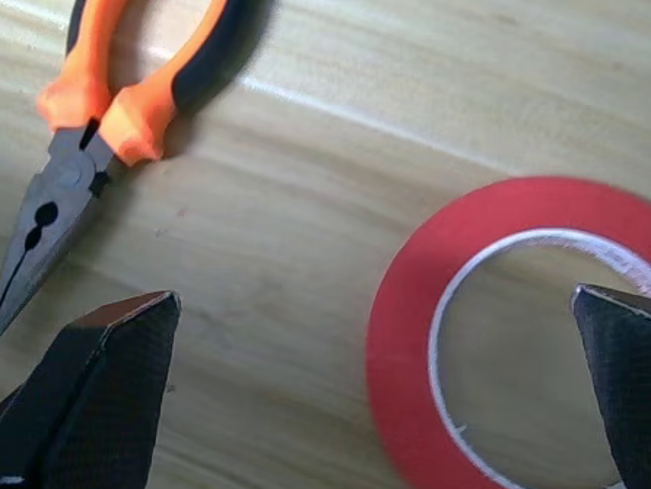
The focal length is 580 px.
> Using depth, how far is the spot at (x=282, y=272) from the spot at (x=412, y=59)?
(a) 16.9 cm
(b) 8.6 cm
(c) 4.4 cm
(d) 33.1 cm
b
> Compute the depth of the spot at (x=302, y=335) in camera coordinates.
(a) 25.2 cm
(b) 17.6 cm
b
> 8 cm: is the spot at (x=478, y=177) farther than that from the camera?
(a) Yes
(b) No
a
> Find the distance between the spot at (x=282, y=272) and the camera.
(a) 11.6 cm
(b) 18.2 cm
b
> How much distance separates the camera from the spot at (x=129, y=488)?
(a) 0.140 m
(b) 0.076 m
b
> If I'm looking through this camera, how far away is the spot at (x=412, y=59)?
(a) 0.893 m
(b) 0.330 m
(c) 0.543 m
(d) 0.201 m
d
